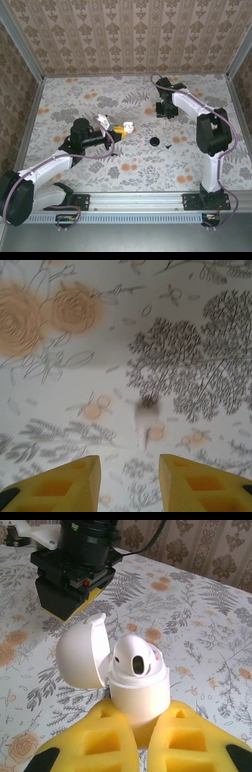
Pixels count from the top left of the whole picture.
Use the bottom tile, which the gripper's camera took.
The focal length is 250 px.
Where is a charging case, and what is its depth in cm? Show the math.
Location: (136, 693)
Edges: (67, 629), (166, 709)
Size in pixels = √((166 - 67)² + (709 - 629)²) = 127 px
Physical size ≈ 4.2 cm
Depth = focal length · physical size / size in pixels = 250 · 4.2 / 127 = 8.3 cm
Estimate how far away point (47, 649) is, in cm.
36.9
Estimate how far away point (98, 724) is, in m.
0.072
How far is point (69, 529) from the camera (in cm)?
25.2
